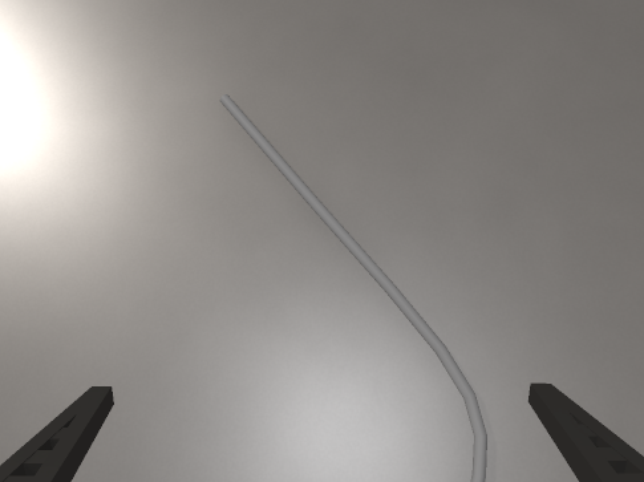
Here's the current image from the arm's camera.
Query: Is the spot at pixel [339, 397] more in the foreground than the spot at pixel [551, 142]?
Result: yep
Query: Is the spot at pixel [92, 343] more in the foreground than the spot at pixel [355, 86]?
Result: yep
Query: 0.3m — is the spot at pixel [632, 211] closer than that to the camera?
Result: yep
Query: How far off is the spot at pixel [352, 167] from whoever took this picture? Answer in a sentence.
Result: The spot at pixel [352, 167] sits about 0.166m away.
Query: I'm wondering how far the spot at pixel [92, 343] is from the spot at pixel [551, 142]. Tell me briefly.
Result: 0.150m
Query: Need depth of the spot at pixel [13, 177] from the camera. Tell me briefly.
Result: 0.166m, roughly.
